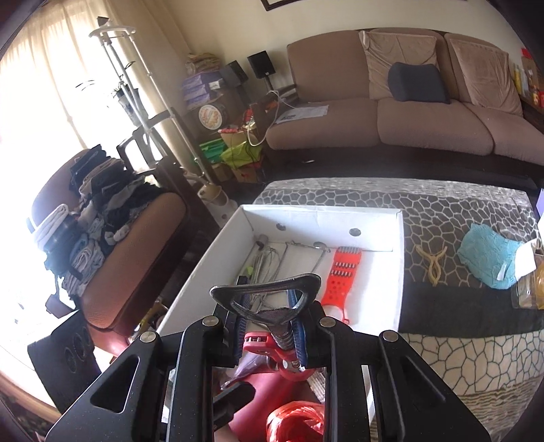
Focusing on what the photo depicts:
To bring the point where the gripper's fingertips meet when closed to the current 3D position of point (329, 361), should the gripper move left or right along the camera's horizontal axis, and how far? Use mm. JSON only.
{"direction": "right", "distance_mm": 22}

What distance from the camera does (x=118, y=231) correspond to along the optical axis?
736 millimetres

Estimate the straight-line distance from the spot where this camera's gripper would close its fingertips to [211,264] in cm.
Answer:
25.7

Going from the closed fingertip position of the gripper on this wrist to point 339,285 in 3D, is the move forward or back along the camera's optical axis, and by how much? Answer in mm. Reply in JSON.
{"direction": "forward", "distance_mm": 197}

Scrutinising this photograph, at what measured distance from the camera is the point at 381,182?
479 mm

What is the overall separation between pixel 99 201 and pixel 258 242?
836 mm

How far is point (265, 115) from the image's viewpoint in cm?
107.1

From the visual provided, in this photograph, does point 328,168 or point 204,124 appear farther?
point 204,124

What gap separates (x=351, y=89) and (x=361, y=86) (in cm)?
7.9

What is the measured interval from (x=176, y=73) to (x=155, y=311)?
1.845m

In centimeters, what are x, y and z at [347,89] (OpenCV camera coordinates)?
(52.7, -88.9, 108.7)

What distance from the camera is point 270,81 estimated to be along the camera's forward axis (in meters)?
1.460

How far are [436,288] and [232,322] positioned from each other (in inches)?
13.77

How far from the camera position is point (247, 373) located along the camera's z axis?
0.228 metres

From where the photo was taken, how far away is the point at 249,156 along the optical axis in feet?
4.309

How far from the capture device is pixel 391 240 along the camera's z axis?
0.315m

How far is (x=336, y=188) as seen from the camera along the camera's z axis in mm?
526

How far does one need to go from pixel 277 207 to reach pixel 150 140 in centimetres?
104.2

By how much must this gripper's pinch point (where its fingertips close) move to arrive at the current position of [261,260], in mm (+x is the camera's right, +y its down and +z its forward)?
(-13, 36, 300)

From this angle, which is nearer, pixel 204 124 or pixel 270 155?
pixel 270 155

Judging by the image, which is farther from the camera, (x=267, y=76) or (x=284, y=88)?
(x=267, y=76)

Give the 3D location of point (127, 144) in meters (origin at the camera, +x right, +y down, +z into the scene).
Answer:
(-0.898, -0.521, 1.052)

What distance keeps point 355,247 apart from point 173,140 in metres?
1.625

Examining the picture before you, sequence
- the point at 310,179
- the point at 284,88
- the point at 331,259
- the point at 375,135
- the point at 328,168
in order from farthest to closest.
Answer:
the point at 284,88, the point at 328,168, the point at 375,135, the point at 310,179, the point at 331,259

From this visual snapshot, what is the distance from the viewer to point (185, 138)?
1145 millimetres

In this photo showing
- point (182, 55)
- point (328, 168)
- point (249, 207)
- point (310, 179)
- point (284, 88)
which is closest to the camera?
point (249, 207)

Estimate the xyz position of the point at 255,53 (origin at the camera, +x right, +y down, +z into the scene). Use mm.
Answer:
(-103, -1441, 1312)
